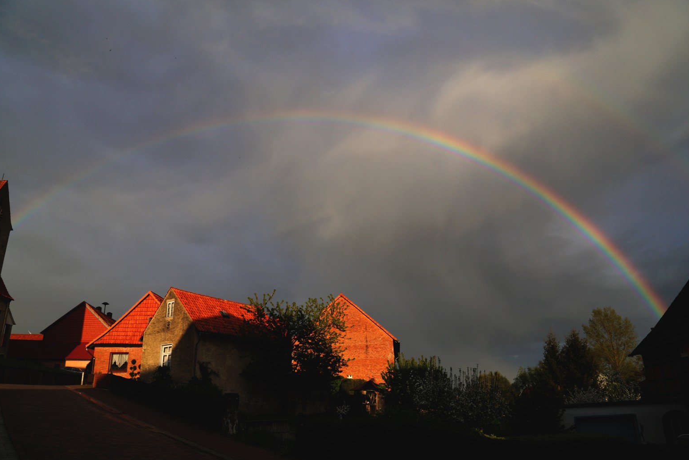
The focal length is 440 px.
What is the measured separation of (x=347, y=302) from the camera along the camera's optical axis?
49.3m

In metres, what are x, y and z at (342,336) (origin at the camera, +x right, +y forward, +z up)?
(-0.17, 34.33, -8.28)

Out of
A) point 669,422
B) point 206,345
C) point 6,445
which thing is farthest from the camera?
point 206,345

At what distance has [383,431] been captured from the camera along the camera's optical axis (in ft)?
44.1

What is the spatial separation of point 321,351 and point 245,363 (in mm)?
5508

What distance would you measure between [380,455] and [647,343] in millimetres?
24254

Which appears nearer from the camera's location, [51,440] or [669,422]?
[51,440]

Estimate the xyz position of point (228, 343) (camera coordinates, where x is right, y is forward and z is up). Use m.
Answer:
(-7.98, 30.31, -7.78)

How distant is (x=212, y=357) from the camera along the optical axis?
28.9 metres

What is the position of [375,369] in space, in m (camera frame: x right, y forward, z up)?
(3.23, 45.67, -14.38)

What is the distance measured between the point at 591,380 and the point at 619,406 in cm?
2075

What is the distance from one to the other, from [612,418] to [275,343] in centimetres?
2051

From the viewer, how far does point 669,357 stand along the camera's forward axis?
87.7ft

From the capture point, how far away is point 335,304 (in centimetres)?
3406

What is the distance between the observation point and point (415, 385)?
2646 centimetres

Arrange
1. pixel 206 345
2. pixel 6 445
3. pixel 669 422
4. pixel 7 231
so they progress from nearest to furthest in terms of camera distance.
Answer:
pixel 6 445, pixel 669 422, pixel 206 345, pixel 7 231

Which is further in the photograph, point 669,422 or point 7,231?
point 7,231

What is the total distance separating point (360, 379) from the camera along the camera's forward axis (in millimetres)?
42625

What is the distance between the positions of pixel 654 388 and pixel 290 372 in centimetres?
2364

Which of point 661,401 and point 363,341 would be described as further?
point 363,341

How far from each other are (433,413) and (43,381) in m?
32.2

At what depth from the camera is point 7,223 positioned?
4644cm

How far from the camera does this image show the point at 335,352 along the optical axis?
105 ft
